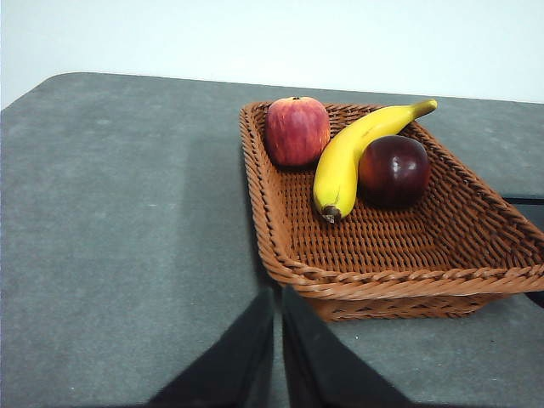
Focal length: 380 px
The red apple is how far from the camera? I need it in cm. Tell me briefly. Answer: 37.5 centimetres or so.
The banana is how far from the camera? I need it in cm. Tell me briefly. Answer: 36.7 centimetres or so.
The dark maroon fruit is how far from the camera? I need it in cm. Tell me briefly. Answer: 33.4 centimetres or so.
